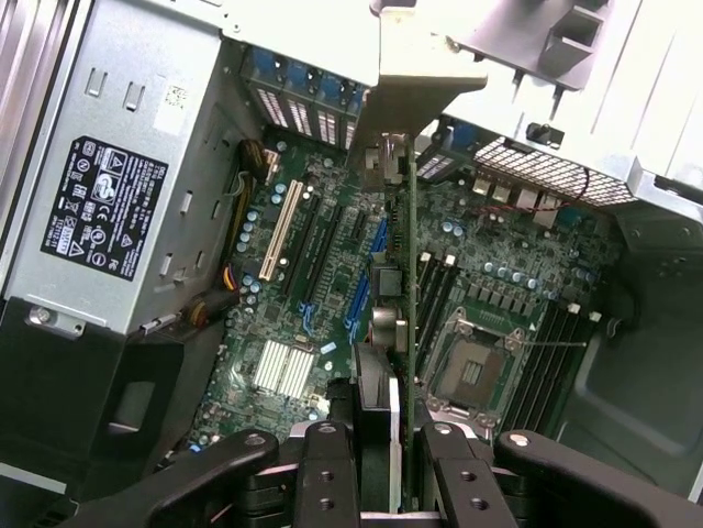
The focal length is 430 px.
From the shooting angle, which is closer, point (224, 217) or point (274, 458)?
point (274, 458)

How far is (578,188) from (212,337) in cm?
29.1

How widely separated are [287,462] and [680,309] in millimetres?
322

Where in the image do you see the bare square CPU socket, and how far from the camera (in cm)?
[473,373], 38.0 cm

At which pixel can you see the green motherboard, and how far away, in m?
[330, 285], 0.374 m

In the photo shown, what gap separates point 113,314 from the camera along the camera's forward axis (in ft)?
0.743

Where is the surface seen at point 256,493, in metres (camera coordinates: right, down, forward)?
(-0.021, 0.049, 0.095)

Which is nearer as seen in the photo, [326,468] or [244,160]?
[326,468]

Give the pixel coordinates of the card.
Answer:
[411,285]

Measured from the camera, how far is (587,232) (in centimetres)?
37.7

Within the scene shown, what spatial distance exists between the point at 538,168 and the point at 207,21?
22.8 centimetres

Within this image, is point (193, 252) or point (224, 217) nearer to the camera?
point (193, 252)

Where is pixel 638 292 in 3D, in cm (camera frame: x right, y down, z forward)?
(23.4, 1.8, 34.8)

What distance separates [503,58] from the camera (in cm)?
38.3

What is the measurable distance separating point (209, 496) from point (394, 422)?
1.99 inches

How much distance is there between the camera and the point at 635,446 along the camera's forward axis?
0.986ft

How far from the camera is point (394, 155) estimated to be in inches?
4.94

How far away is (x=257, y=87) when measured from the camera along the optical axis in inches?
10.58

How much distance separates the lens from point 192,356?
11.12 inches

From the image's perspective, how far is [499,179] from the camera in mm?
358
